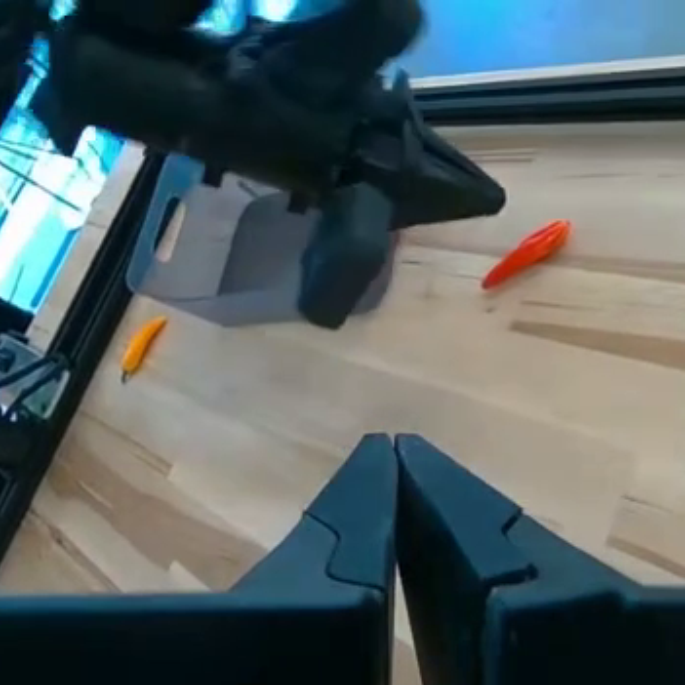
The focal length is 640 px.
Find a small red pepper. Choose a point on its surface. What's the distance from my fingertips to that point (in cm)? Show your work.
Where the fingertips would meet: pixel (403, 461), depth ≈ 10.9 cm
Small red pepper: pixel (539, 244), depth ≈ 36.2 cm
Ahead = object depth - fingertip depth = 36.2 - 10.9 = 25.3 cm
Right of the fingertips ≈ 10.2 cm
Down from the fingertips ≈ -8.0 cm
Distance = √(ahead² + right² + down²) = √(25.3² + 10.2² + (-8.0)²) = 28.4 cm
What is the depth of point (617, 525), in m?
0.293
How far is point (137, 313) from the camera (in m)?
0.613
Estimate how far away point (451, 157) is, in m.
0.305
